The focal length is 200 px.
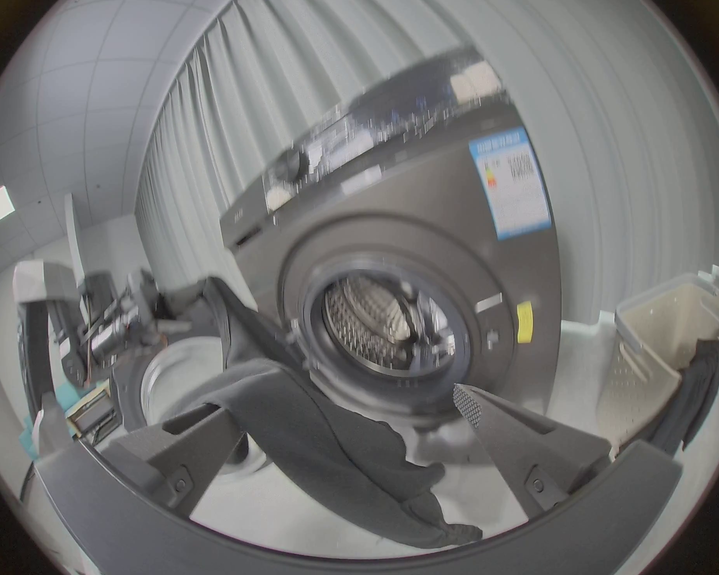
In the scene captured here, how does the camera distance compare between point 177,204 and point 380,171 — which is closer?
point 380,171

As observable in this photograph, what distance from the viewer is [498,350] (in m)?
0.258

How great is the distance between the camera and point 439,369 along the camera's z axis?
386 millimetres

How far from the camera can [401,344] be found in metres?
0.675

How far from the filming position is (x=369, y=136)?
211 mm

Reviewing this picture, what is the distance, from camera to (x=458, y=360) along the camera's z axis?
29.6 centimetres

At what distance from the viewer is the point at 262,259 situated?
0.400 metres

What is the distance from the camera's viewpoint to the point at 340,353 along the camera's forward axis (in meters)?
0.484

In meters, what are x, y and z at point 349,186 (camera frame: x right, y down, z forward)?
(-0.014, -0.137, 0.255)

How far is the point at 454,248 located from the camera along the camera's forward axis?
236 millimetres

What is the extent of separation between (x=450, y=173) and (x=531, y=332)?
0.233 meters

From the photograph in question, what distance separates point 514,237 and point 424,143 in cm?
14.9

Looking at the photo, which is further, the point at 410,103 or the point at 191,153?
the point at 191,153

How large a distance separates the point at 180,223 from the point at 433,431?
2.430m

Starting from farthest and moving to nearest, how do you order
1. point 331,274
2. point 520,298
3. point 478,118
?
point 331,274 > point 520,298 > point 478,118

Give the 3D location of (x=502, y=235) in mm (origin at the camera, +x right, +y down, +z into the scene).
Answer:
(164, -60, 200)

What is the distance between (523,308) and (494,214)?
0.414ft

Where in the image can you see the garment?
(332, 461)
